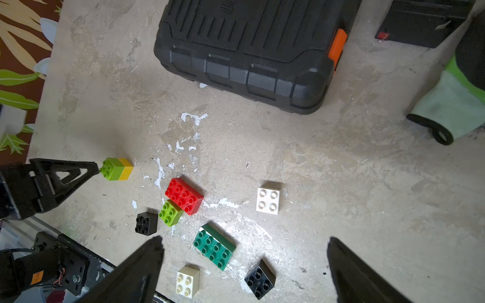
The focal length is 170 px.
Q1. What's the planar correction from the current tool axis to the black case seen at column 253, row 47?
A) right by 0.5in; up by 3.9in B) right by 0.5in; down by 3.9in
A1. A)

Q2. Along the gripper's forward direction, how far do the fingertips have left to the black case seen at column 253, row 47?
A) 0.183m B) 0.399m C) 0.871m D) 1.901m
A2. A)

